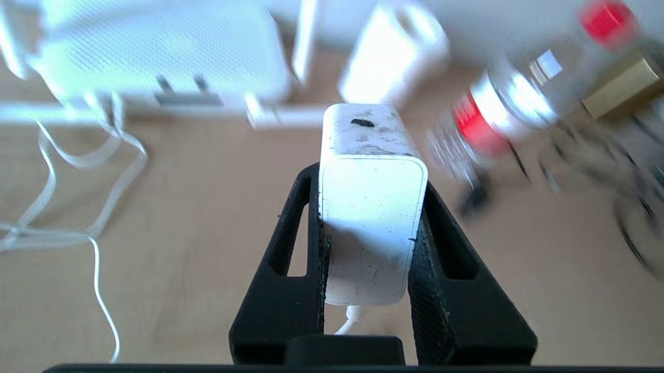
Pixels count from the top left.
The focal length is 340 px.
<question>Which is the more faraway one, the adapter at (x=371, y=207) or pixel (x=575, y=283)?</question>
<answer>pixel (x=575, y=283)</answer>
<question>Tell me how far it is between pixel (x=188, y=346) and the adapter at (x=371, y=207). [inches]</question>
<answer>around 9.4 inches</answer>
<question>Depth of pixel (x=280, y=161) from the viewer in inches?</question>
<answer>around 14.1 inches</answer>
